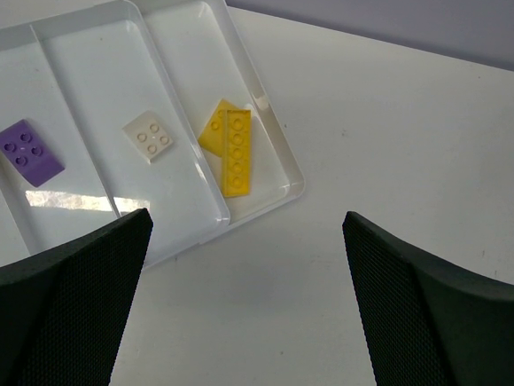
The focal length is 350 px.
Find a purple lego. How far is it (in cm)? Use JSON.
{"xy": [19, 141], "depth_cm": 32.9}
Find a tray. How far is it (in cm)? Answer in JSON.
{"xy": [160, 51], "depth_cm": 39.5}
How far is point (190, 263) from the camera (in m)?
0.38
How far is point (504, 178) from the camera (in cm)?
52.7
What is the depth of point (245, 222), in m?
0.40
